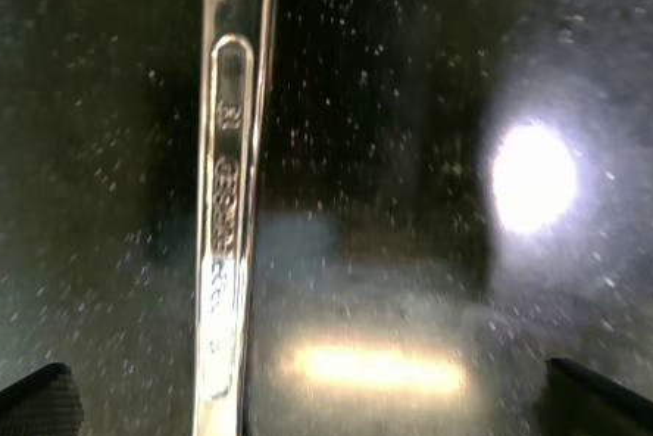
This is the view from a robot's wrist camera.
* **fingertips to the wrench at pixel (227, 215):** 0.044 m
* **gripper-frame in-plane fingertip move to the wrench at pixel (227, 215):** 0.019 m to the left and 0.024 m up
